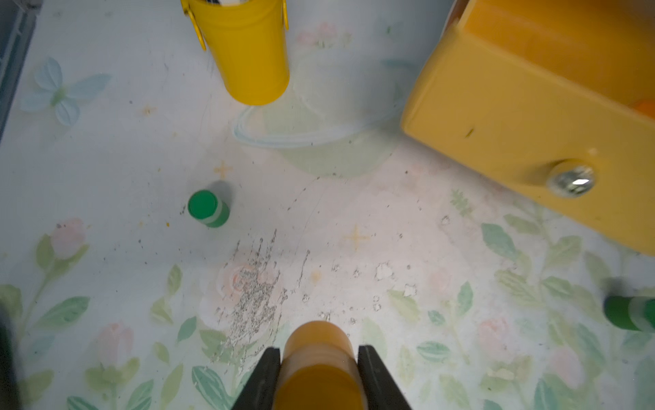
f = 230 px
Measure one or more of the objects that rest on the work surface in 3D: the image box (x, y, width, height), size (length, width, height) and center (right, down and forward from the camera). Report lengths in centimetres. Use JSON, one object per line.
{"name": "green cylinder", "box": [188, 190, 42, 38], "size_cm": [3.3, 3.0, 3.5], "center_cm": [-13.0, 0.7, 25.4]}

